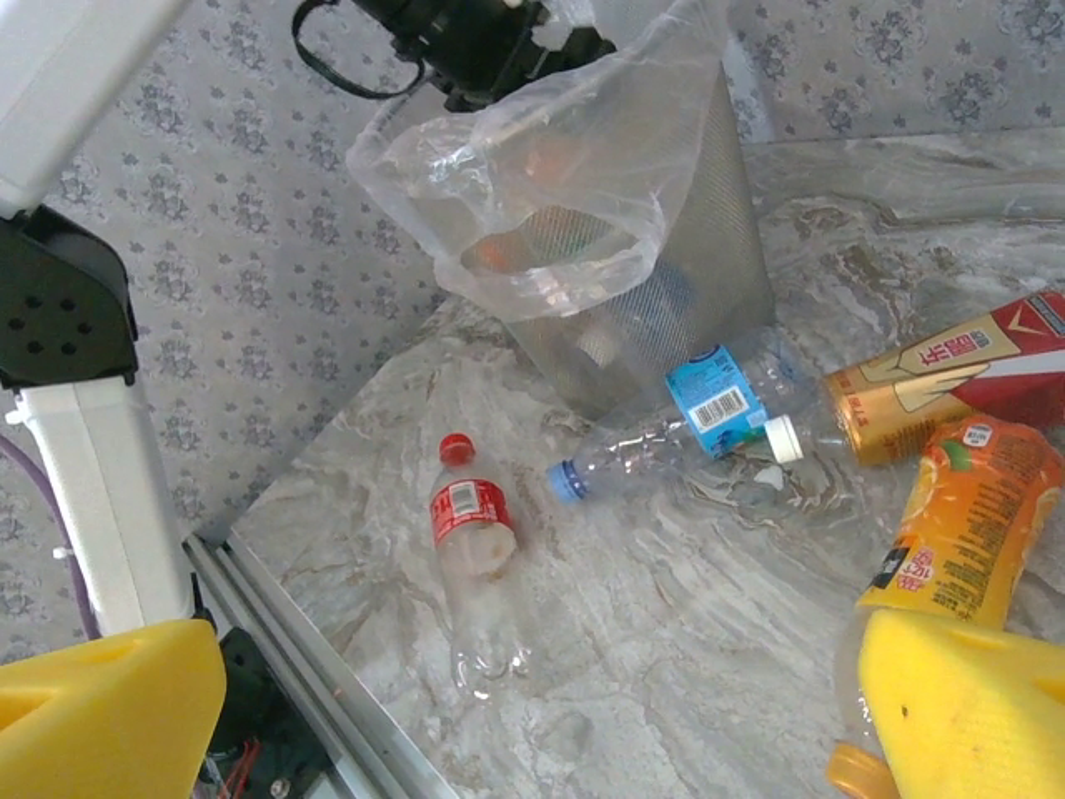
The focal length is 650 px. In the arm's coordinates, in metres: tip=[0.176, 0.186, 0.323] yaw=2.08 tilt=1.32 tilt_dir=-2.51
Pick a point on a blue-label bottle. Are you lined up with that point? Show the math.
Blue-label bottle: pixel (708, 408)
Going straight down, the gripper lands: below the picture
Offset right in the picture ≈ 0.010 m
Offset up in the picture ≈ 0.278 m
Picture right, in the arm's axes = (cos(yaw), sin(yaw)) = (cos(2.08), sin(2.08)) = (-0.487, 0.873)
Picture up, in the arm's axes = (-sin(yaw), cos(yaw)) = (-0.873, -0.487)
Move = offset right * picture right + offset up * picture up = 0.010 * (-0.487, 0.873) + 0.278 * (-0.873, -0.487) = (-0.248, -0.127) m
New position = tip + move = (0.176, 0.186) + (-0.248, -0.127) = (-0.072, 0.059) m
Length of the move = sqrt((-0.248)^2 + (-0.127)^2) = 0.279 m
Lined up (within 0.02 m)? 0.279 >= 0.02, so no
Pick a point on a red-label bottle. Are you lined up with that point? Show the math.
Red-label bottle: pixel (468, 520)
Going straight down, the gripper lands: below the picture
Offset right in the picture ≈ -0.179 m
Offset up in the picture ≈ 0.257 m
Picture right, in the arm's axes = (cos(yaw), sin(yaw)) = (cos(2.08), sin(2.08)) = (-0.487, 0.873)
Picture up, in the arm's axes = (-sin(yaw), cos(yaw)) = (-0.873, -0.487)
Move = offset right * picture right + offset up * picture up = -0.179 * (-0.487, 0.873) + 0.257 * (-0.873, -0.487) = (-0.137, -0.281) m
New position = tip + move = (0.176, 0.186) + (-0.137, -0.281) = (0.039, -0.095) m
Length of the move = sqrt((-0.137)^2 + (-0.281)^2) = 0.313 m
Lined up (within 0.02 m)? 0.313 >= 0.02, so no
